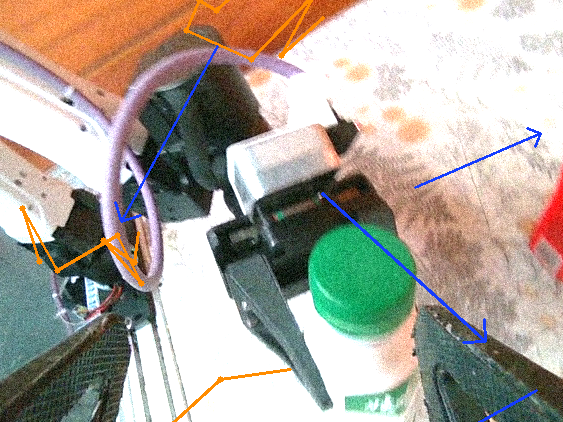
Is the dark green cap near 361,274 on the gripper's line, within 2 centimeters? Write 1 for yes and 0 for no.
0
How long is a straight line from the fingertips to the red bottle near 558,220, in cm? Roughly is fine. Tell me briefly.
The red bottle near 558,220 is 30 centimeters away.
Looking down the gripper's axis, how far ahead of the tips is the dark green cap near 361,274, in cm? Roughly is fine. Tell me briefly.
4 centimeters or so.
